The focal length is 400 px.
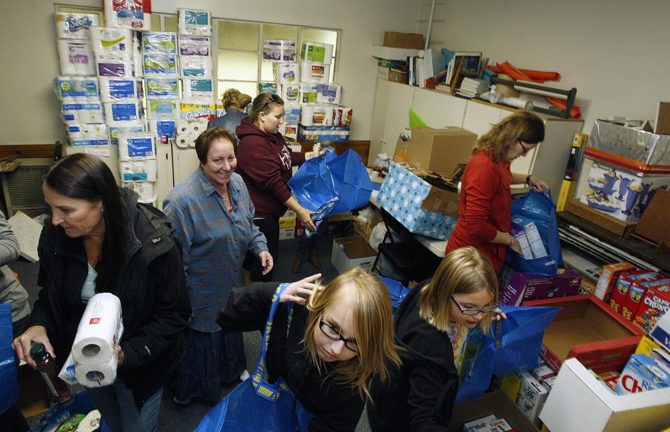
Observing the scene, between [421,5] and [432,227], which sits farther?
[421,5]

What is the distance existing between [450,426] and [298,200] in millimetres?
1722

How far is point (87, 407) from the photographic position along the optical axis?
187 cm

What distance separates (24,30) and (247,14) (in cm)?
200

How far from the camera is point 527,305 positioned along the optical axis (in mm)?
2105

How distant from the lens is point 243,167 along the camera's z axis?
262cm

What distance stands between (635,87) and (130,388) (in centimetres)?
329

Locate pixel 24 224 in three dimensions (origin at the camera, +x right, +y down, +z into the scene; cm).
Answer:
(-284, 8, 370)

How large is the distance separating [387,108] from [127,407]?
4.07 metres

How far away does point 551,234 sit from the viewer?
7.64 feet

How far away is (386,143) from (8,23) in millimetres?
3793

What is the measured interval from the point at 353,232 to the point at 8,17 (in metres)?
3.74

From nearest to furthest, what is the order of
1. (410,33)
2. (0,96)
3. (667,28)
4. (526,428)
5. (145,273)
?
(145,273), (526,428), (667,28), (0,96), (410,33)

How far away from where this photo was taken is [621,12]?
8.91 feet

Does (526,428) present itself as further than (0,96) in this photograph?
No

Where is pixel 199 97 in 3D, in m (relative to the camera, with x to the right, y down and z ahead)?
(-1.35, -1.18, 4.04)

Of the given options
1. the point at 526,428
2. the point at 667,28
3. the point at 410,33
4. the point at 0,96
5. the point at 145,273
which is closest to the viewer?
the point at 145,273

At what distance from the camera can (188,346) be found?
208cm

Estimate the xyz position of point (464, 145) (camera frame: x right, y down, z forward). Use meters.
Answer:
(1.06, -0.58, 3.31)

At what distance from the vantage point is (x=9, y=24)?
3.56 meters

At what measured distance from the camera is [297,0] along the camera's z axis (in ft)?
14.3

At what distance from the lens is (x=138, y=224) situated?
1.32m

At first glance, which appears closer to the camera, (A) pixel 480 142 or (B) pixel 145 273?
(B) pixel 145 273
